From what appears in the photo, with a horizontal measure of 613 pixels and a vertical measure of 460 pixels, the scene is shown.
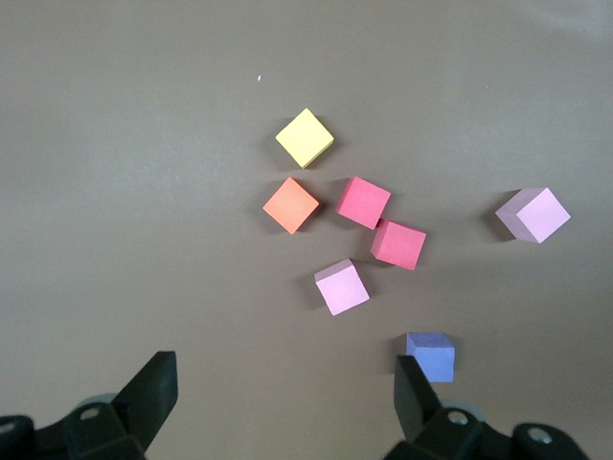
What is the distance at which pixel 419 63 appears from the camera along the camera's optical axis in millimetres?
584

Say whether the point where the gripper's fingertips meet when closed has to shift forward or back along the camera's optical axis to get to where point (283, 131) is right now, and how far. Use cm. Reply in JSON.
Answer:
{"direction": "forward", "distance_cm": 37.5}

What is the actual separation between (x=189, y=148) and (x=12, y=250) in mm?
348

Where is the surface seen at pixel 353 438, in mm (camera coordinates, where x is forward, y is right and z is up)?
(662, 80, -366)

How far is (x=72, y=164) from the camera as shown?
60.3 cm

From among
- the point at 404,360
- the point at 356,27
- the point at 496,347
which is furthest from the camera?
the point at 496,347

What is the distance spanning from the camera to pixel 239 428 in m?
0.659

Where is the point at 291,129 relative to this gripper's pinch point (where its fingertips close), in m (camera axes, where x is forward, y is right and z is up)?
(0.375, -0.016, 0.214)

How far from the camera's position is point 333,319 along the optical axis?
0.635m

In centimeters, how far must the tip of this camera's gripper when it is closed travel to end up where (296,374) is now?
51.6

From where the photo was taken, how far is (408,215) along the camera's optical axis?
61.4cm

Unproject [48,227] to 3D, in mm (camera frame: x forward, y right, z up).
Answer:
(615, -437, 11)

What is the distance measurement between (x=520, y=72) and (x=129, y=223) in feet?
2.229

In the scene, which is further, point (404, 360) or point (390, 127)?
point (390, 127)

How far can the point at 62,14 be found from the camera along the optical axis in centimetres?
57.5

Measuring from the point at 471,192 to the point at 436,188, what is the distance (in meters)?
0.059

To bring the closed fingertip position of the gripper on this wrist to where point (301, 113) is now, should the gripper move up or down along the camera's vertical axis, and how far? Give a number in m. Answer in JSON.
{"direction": "up", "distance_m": 0.236}

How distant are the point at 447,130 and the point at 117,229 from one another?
56.7cm

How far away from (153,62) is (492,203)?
593 millimetres

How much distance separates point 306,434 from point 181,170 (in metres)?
0.510

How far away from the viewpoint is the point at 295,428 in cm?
66.0

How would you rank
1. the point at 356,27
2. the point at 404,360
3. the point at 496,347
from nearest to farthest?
the point at 404,360
the point at 356,27
the point at 496,347

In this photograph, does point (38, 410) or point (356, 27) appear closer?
point (356, 27)

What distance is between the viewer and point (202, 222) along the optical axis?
0.615m

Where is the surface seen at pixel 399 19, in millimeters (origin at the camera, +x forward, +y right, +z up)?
(576, 141, 335)

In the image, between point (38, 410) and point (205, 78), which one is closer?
point (205, 78)

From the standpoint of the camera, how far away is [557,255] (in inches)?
24.43
